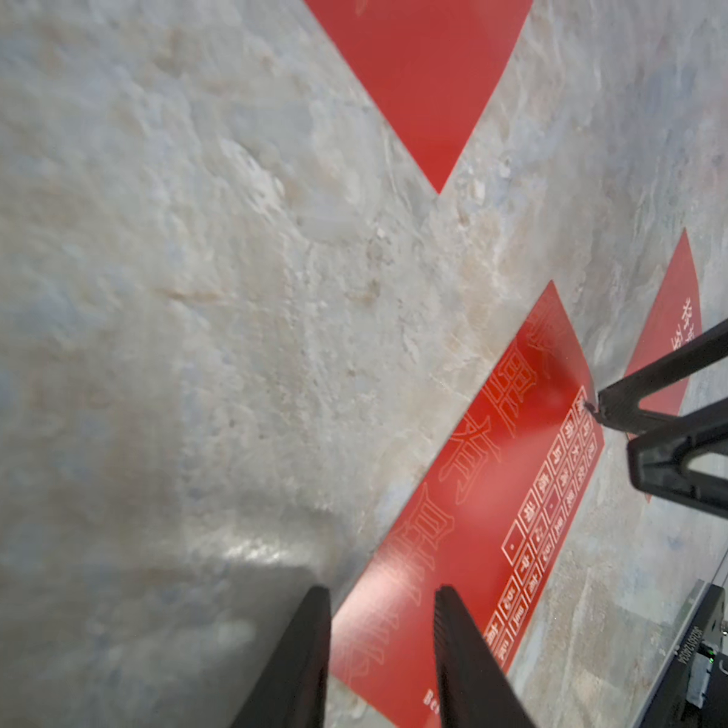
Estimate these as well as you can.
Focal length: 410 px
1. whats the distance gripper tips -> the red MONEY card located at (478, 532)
5.3 centimeters.
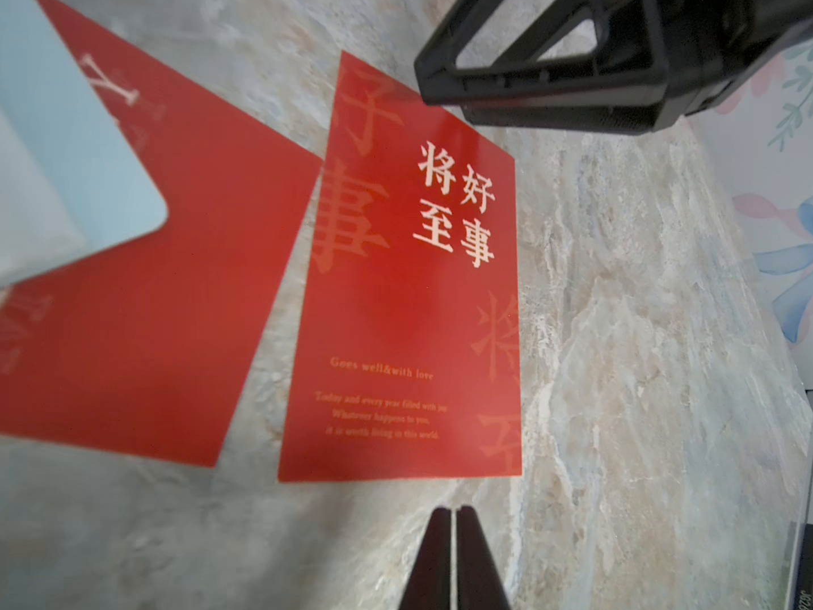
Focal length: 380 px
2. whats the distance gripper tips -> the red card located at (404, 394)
4.4 centimeters.
